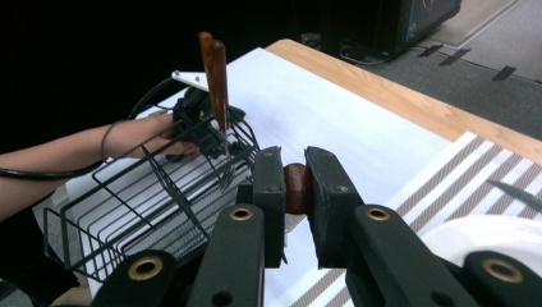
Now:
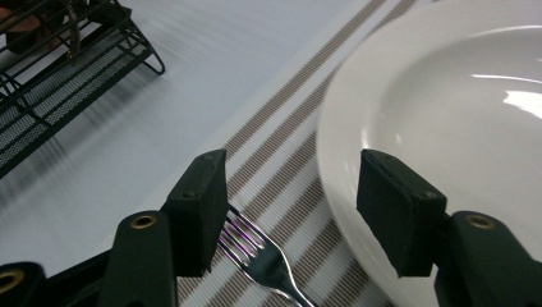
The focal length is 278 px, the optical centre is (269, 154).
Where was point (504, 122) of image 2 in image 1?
out of view
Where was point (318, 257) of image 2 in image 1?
out of view
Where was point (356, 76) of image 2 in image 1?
hidden
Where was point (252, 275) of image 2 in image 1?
out of view
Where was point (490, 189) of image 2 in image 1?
out of view
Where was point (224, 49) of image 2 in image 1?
hidden
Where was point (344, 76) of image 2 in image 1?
hidden
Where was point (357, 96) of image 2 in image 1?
hidden
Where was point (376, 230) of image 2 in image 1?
on the gripper
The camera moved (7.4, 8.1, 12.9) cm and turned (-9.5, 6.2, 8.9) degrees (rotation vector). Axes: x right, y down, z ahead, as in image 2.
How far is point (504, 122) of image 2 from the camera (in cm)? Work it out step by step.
Same point in image 1: out of view, so can't triangulate
Depth by eye ≈ 15.9 cm
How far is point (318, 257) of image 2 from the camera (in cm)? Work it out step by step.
Same point in image 1: out of view, so can't triangulate
Depth by eye ≈ 15.1 cm
